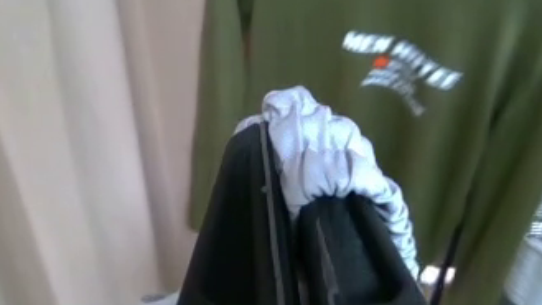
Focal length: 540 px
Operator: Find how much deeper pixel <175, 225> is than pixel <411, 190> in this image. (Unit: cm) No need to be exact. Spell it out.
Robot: Twenty-six centimetres
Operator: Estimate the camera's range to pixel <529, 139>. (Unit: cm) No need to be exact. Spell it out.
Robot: Fifty-nine centimetres
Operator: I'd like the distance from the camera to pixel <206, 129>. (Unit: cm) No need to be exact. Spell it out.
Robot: Seventy-seven centimetres
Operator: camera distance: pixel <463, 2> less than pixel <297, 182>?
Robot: No
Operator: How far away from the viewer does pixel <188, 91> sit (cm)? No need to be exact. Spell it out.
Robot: Seventy-eight centimetres
